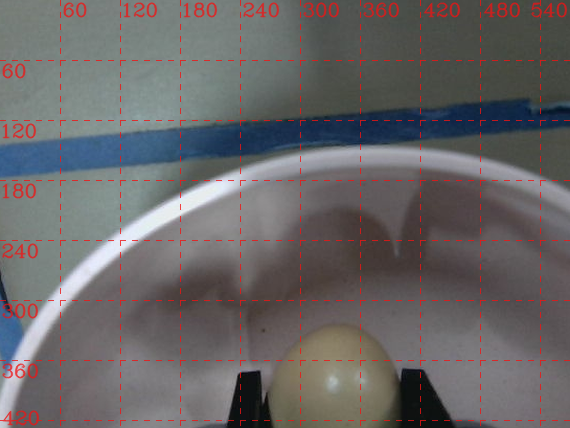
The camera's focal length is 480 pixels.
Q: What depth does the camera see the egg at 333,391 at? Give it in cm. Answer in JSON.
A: {"estimate_cm": 13.5}
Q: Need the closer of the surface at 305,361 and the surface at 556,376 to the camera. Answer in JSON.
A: {"estimate": "surface at 305,361"}
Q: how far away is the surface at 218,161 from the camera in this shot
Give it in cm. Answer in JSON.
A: {"estimate_cm": 14.7}
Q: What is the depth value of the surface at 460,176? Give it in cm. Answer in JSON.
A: {"estimate_cm": 14.4}
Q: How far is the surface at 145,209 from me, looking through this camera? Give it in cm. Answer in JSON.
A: {"estimate_cm": 15.0}
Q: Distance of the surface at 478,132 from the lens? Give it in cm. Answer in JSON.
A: {"estimate_cm": 14.7}
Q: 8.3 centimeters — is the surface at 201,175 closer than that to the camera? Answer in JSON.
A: {"estimate": false}
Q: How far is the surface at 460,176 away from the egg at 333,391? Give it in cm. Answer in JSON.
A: {"estimate_cm": 7.3}
